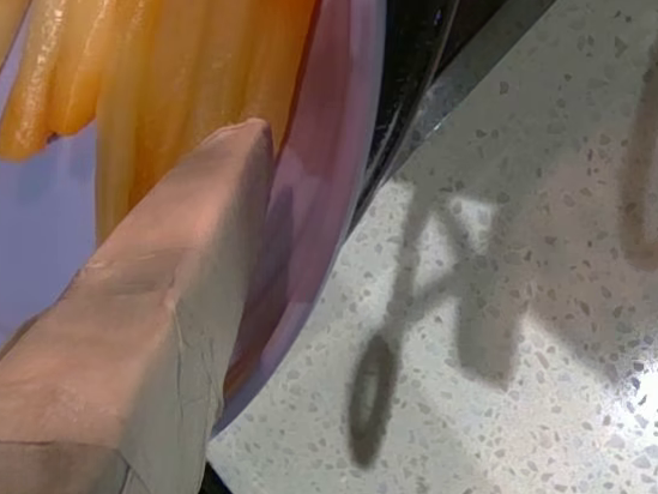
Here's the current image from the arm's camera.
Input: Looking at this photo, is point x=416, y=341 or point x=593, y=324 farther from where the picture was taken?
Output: Point x=416, y=341, it's more distant.
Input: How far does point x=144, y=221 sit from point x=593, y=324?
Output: 4.9 inches or so.
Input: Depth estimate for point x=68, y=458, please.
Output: Maybe 3.0 inches.
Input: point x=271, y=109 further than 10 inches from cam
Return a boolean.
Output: False
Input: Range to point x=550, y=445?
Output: Close to 8.0 inches.
